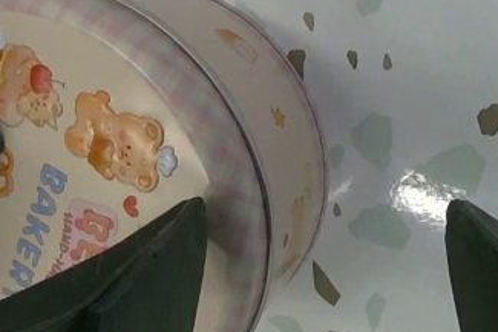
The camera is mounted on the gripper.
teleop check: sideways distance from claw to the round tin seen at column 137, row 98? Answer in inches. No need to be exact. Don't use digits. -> Two inches to the left
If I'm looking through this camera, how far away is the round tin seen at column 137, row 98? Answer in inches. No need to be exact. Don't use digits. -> Six inches
